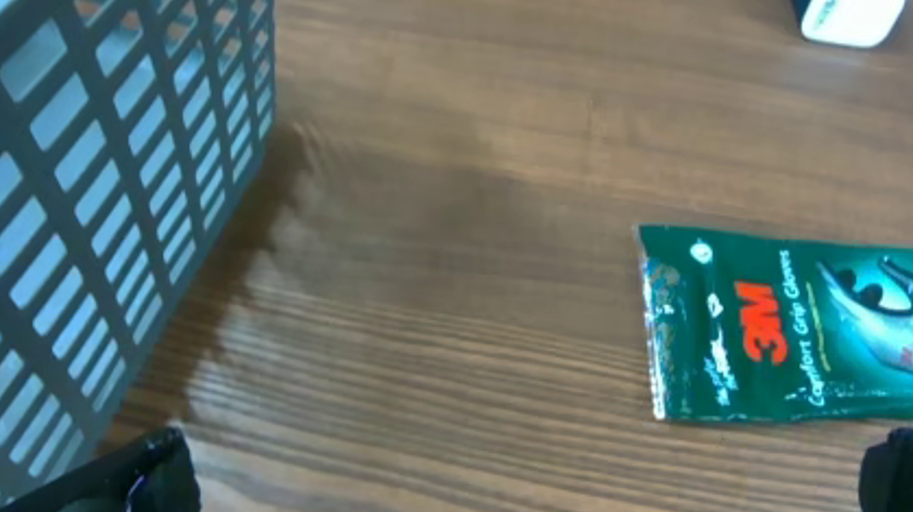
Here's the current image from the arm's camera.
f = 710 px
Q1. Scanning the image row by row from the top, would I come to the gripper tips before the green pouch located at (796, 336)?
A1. no

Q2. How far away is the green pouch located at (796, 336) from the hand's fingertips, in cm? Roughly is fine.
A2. 40 centimetres

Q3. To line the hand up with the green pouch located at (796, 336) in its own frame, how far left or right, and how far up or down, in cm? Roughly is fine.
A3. right 17 centimetres, down 20 centimetres

